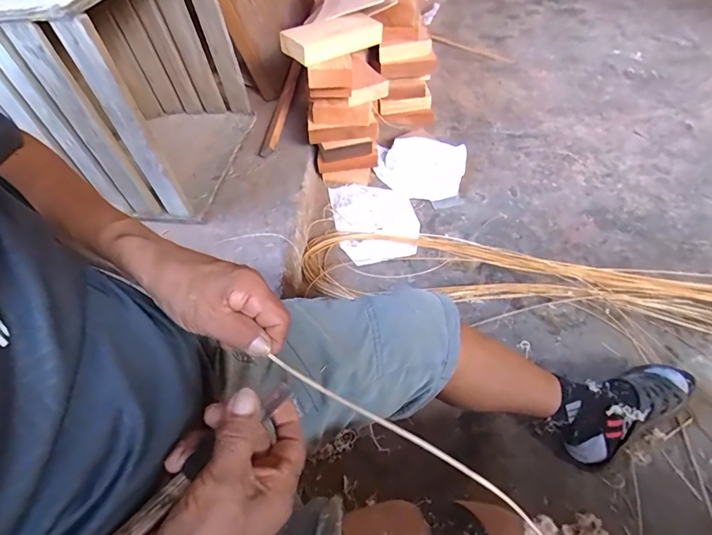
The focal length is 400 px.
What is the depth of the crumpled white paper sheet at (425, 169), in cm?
111.7
